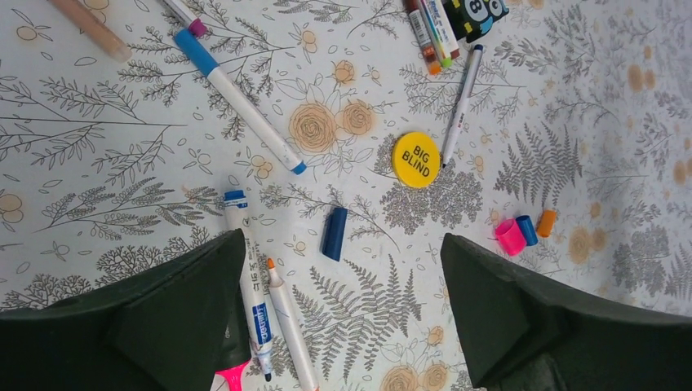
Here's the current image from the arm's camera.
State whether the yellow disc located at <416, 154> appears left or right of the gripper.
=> Right
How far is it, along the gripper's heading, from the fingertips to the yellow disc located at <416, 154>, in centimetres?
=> Around 15.0cm
